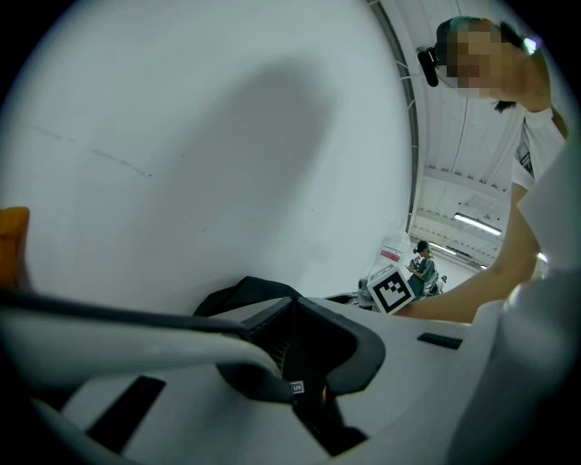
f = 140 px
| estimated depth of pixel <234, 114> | 17 cm |
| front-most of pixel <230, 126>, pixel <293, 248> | pixel <230, 126> |
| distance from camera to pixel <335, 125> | 32 cm |
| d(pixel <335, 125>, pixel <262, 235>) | 37 cm |
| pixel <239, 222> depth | 25 cm |
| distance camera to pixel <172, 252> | 18 cm |
